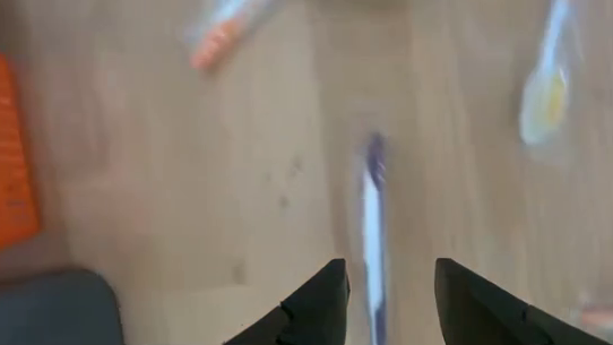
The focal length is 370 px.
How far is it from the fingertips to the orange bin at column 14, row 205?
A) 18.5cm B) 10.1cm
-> A)
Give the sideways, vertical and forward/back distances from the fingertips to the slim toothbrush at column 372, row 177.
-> 0.2cm to the left / 0.9cm up / 7.2cm forward
